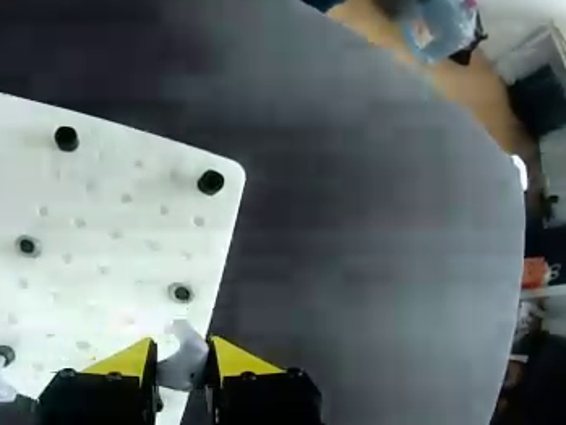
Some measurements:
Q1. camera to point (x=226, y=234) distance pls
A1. roughly 18.5 cm

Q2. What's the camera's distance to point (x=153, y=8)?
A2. roughly 20.0 cm

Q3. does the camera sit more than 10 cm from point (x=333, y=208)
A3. yes

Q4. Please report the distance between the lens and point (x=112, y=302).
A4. roughly 15.1 cm

